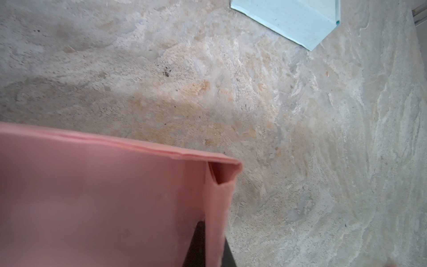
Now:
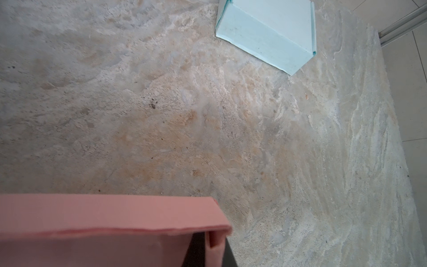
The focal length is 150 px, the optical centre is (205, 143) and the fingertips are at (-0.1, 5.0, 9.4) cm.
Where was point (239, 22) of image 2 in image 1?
out of view
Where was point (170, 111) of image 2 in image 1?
[183, 80]
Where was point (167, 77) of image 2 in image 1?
[181, 47]
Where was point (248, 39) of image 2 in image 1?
[265, 9]
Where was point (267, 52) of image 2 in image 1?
[285, 23]
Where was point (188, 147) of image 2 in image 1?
[200, 116]
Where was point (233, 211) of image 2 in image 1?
[246, 183]
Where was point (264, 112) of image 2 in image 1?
[281, 86]
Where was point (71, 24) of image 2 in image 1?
out of view
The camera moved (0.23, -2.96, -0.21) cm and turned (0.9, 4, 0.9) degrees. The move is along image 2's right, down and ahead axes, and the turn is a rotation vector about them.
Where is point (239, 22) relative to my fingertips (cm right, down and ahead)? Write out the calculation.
Same point in image 1: out of view, so can't triangulate
Depth by eye: about 19.8 cm
Right of the camera: about 4.5 cm
Down from the camera: about -14.9 cm
From the fingertips = (right, down, depth) - fingertips = (4.5, -14.9, 19.8) - (-0.1, 5.0, 9.4) = (4.6, -19.9, 10.4) cm
Between the fingers? no
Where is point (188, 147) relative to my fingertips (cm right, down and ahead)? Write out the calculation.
Same point in image 1: (200, 116)
Lens distortion: small, but non-square pixels can throw off triangulation
Depth by eye: about 17.2 cm
Right of the camera = (x - centre x) * depth / focal length = (188 - 205) * 17.2 / 150 = -1.9 cm
Down from the camera = (y - centre y) * depth / focal length = (147 - 143) * 17.2 / 150 = 0.5 cm
From the fingertips = (right, down, depth) - fingertips = (-1.9, 0.5, 17.2) - (-0.1, 5.0, 9.4) = (-1.8, -4.5, 7.8) cm
Between the fingers? no
